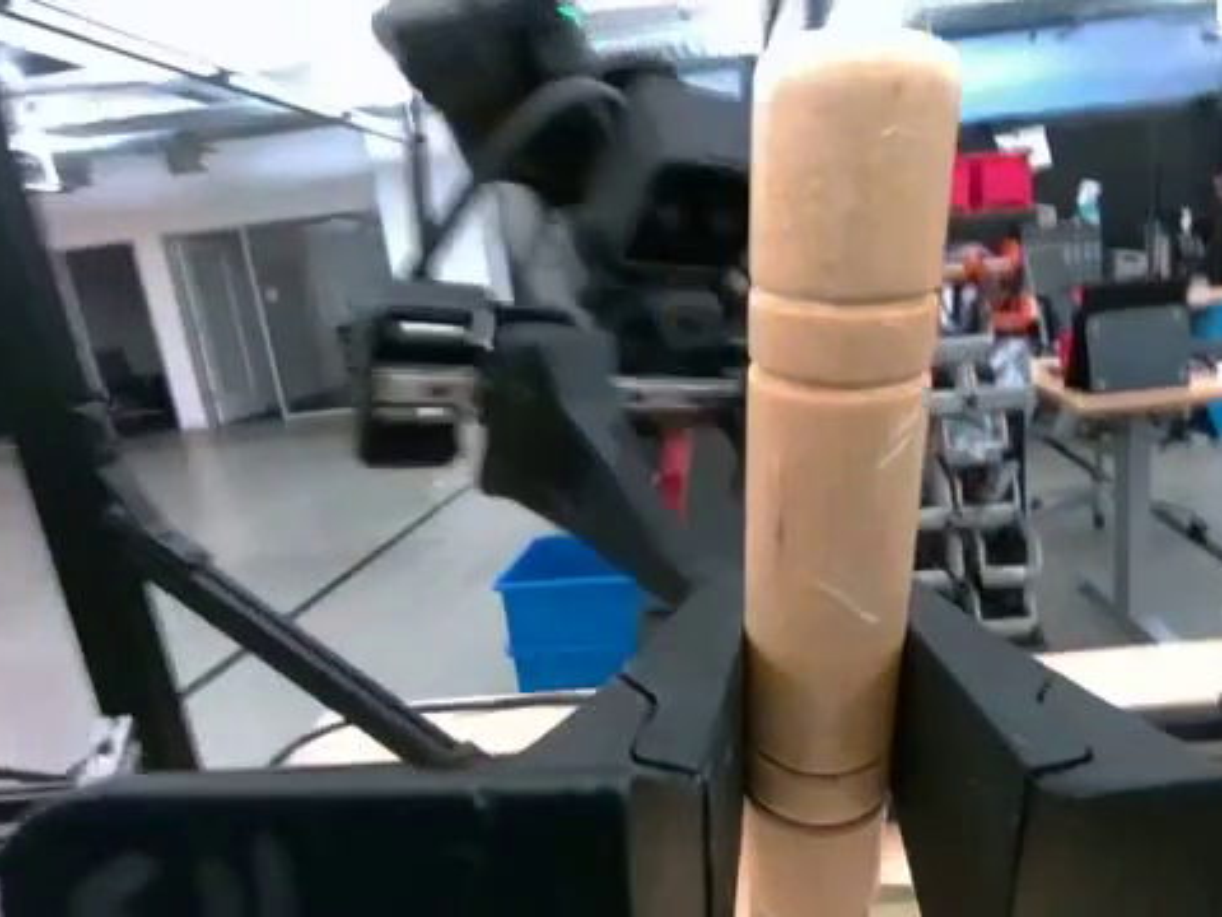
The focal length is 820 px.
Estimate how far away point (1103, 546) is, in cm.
298.8
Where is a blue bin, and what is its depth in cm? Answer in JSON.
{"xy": [574, 602], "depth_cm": 219.9}
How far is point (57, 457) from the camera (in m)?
0.46
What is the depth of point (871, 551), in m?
0.08
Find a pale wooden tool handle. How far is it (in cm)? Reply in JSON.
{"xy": [856, 113], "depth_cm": 6.2}
